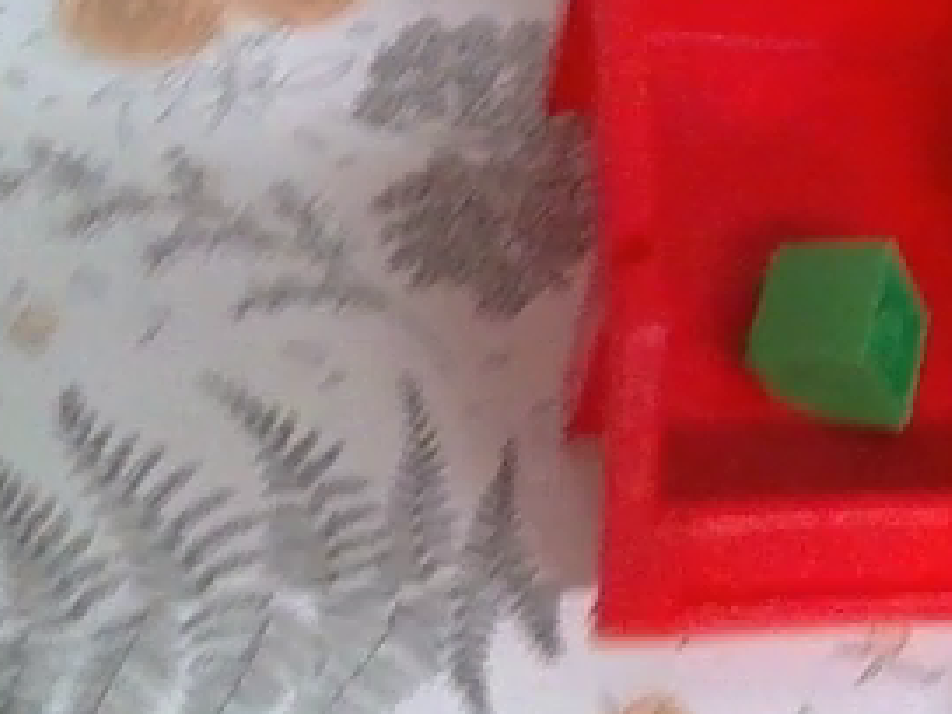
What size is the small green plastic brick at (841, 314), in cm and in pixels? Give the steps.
Actual span: about 4.0 cm
Edge pixels: (823, 415), (855, 243)
Span in the image = sqrt((855 - 823)^2 + (415 - 243)^2) = 175 px
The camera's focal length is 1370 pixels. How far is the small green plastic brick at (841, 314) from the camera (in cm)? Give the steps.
Distance = focal length * actual span / span in the image = 1370 * 4.0 / 175 = 31.3 cm
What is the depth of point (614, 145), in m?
0.253
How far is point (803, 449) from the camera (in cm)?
31.3
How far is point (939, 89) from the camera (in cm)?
37.1
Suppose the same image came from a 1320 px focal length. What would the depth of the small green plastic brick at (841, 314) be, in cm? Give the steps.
Distance = focal length * actual span / span in the image = 1320 * 4.0 / 175 = 30.2 cm
